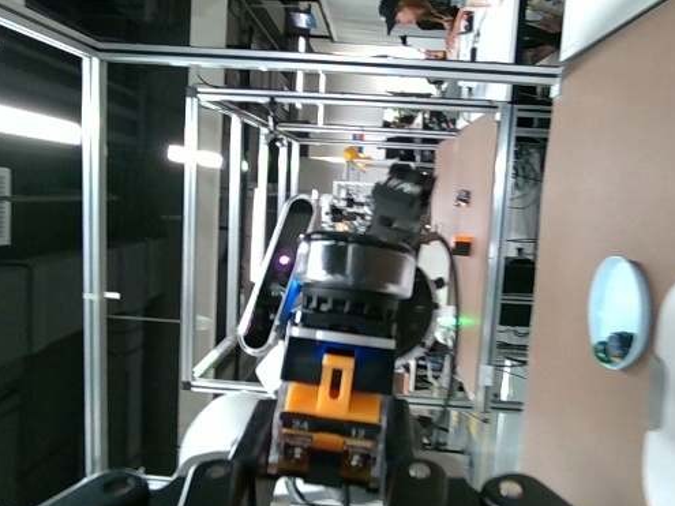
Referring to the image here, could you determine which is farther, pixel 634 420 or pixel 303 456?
pixel 634 420

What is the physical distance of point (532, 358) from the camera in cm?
134.9

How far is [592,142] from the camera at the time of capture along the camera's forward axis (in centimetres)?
103.7

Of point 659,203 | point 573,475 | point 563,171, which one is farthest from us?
point 563,171

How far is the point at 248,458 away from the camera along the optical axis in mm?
128

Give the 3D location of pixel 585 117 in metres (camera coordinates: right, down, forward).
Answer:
(0.528, -0.287, 1.081)

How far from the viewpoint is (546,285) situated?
4.211 feet

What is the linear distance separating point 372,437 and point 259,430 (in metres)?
0.031

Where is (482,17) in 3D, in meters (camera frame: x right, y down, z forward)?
(0.712, -1.163, 2.522)

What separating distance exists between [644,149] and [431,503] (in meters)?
0.884

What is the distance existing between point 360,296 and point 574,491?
1086mm

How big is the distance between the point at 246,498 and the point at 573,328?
1.087 metres

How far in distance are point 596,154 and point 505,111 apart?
3.265ft

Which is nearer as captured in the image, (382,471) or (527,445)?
(382,471)

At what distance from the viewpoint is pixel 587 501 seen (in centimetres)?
95.1

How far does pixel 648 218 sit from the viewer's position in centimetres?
78.8

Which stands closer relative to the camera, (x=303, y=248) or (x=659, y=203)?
(x=303, y=248)

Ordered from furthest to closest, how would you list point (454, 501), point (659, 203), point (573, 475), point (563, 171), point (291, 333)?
point (563, 171) → point (573, 475) → point (659, 203) → point (291, 333) → point (454, 501)

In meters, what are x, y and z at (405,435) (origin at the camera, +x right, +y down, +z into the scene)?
(0.018, 0.047, 0.136)

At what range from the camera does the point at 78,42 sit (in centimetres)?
126.6

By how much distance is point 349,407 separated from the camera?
0.437 ft

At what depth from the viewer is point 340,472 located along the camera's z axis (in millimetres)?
132

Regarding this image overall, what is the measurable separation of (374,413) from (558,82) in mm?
1344
